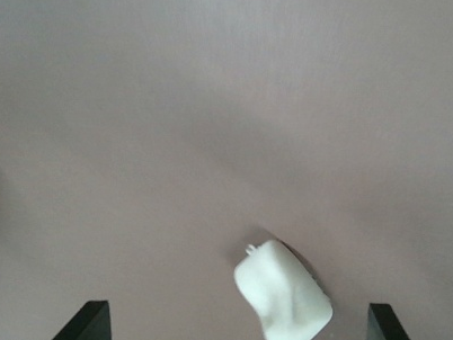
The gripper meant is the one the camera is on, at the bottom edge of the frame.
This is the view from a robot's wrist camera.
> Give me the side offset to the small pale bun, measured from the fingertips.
right 20 mm
